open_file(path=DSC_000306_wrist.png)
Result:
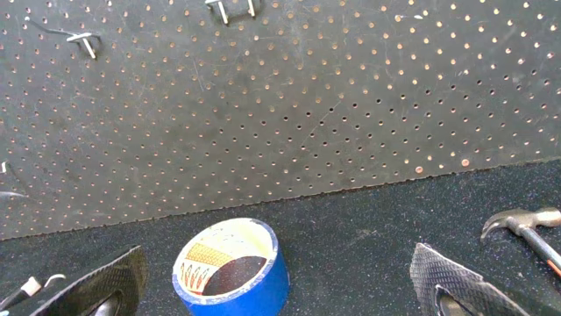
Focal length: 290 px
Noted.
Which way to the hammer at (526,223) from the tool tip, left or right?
right
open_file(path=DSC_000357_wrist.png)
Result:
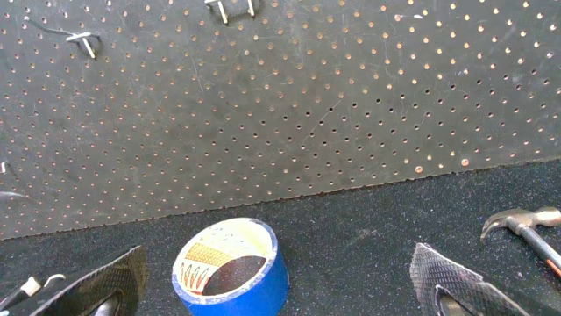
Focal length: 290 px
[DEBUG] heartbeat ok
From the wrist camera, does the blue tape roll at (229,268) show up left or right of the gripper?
left
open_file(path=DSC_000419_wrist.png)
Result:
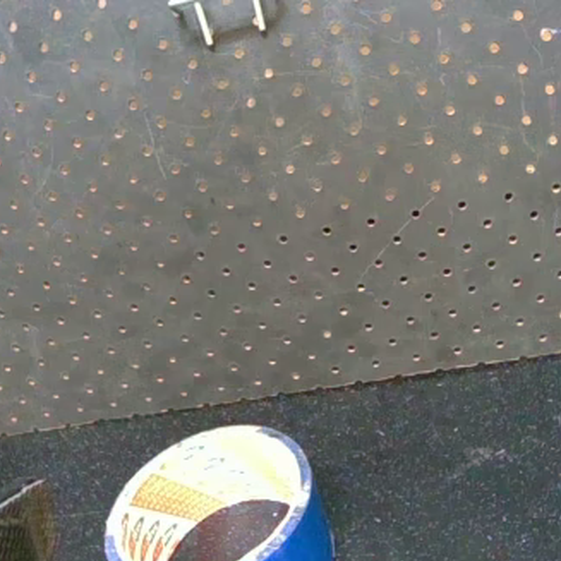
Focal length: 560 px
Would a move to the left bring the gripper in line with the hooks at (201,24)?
yes
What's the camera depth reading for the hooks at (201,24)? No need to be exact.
0.29 m
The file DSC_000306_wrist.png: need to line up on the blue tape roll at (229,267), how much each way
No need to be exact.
left: 0.05 m, down: 0.16 m
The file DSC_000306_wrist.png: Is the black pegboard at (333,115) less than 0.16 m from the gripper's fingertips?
no
